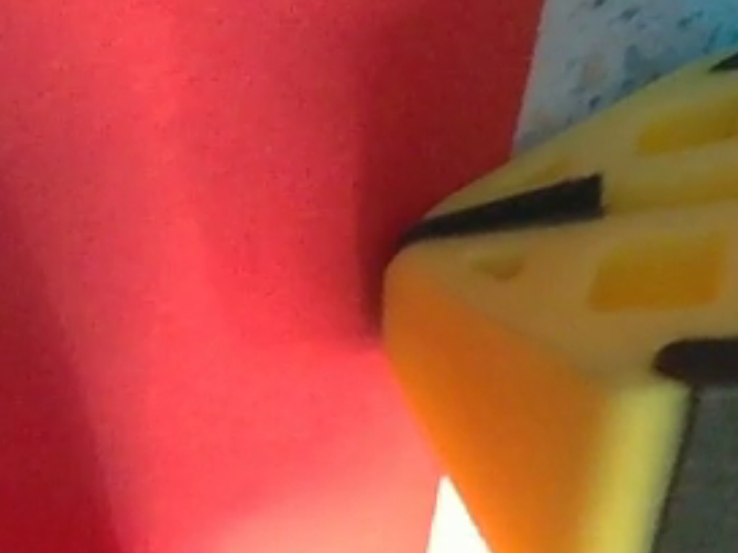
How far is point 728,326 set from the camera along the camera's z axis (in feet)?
0.251

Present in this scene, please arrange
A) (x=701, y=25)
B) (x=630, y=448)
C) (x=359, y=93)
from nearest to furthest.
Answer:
(x=630, y=448) → (x=359, y=93) → (x=701, y=25)

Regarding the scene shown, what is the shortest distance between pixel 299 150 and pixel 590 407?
0.038 metres

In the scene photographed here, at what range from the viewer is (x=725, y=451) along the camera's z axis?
0.241 feet

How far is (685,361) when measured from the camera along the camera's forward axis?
0.245 feet

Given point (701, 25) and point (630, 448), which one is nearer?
point (630, 448)

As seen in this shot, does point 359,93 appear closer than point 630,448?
No

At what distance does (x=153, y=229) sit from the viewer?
0.094 m

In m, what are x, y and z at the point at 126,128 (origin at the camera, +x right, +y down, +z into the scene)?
(-0.021, -0.013, 0.089)

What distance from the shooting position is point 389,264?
0.110 m

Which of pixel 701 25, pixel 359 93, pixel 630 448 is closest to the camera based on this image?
pixel 630 448

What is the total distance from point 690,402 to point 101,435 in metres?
0.053

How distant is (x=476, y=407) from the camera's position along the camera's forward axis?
94mm

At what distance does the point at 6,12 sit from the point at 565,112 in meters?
0.063

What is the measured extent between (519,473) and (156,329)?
0.115 feet

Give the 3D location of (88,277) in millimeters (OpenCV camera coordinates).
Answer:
(-25, 0, 92)

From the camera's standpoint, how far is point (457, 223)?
0.343ft

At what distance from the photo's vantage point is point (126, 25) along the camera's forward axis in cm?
8.7

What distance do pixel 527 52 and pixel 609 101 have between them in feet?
0.046

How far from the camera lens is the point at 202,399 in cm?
10.2

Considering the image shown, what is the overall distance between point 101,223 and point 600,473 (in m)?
0.046

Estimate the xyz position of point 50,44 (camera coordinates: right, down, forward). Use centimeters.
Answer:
(-2.6, -1.9, 8.4)
